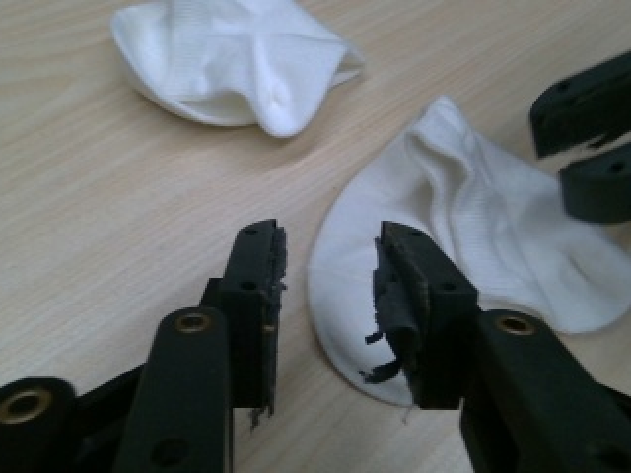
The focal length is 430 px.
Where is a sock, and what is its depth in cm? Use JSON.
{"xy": [237, 64], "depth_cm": 16.0}
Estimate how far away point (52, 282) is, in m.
0.131
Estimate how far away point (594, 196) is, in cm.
10.8
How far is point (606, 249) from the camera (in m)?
0.166
